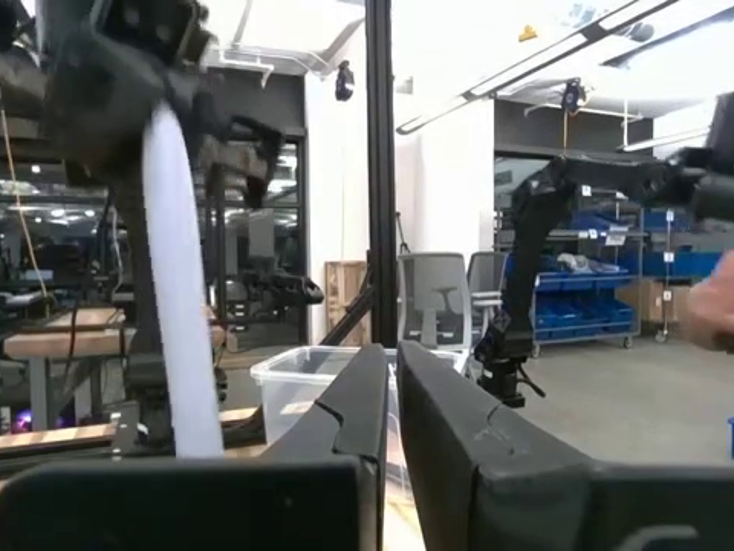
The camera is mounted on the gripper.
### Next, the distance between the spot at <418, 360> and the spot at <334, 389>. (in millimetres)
Roughly 21 millimetres.

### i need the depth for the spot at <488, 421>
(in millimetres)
Roughly 69 millimetres.

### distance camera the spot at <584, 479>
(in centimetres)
Roughly 3.8 centimetres.

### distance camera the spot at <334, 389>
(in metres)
Roughly 0.080 metres.

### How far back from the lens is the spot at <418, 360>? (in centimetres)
Roughly 9.4 centimetres.

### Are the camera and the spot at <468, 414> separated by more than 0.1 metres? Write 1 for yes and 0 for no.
0

